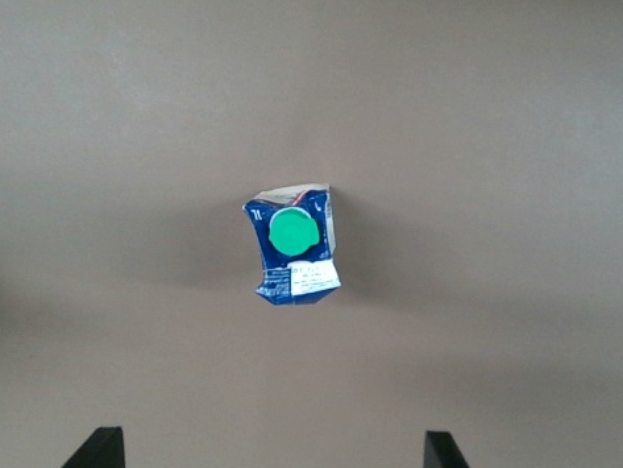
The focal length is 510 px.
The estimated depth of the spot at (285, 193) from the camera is 533 mm.
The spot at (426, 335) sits 562 mm from the camera.
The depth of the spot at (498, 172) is 538 mm.
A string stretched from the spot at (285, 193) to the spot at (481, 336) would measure 268 mm.
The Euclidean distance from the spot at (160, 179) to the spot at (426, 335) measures 338 mm.
